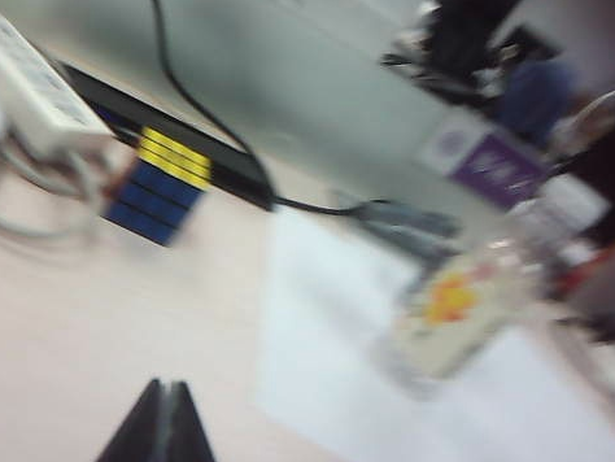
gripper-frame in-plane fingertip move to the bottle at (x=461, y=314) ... right by 7 in and down by 10 in
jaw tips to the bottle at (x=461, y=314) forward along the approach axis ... 11 in
